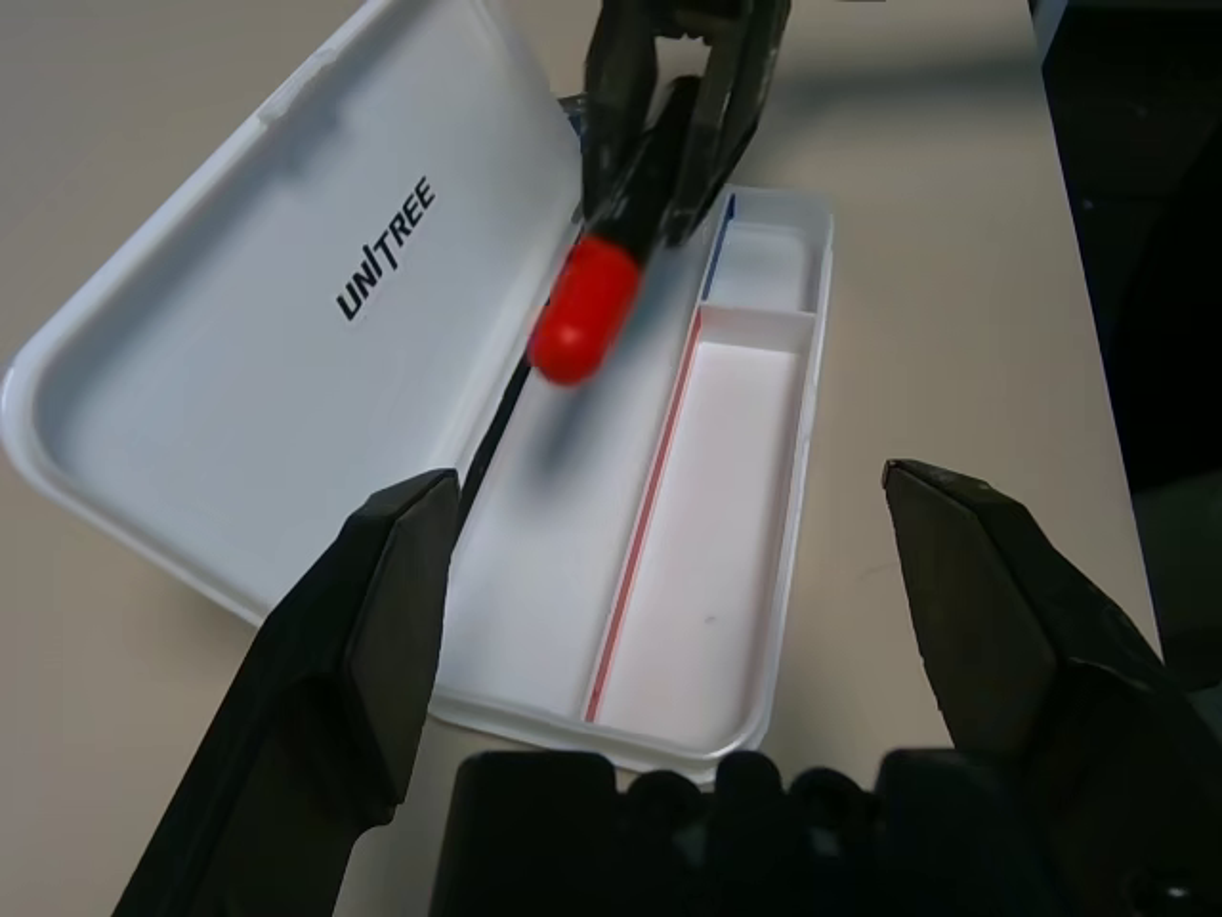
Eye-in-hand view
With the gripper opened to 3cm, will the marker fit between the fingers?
yes
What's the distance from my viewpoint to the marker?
The range from the camera to the marker is 18.4cm.
